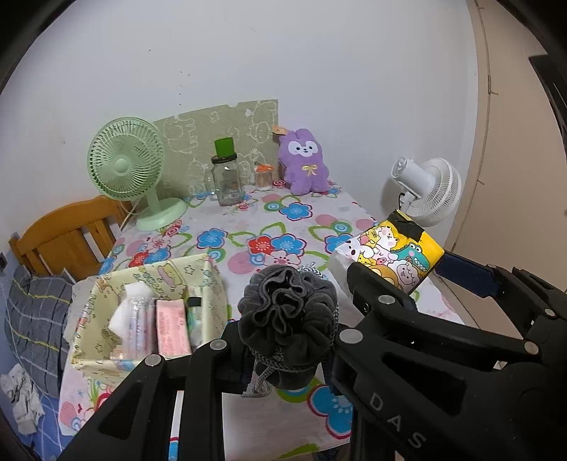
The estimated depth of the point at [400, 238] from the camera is 13 centimetres.
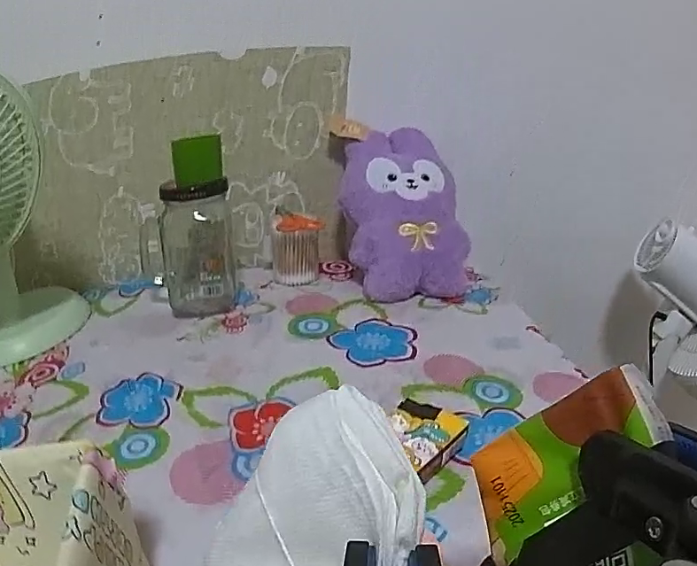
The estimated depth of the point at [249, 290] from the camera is 63 centimetres.
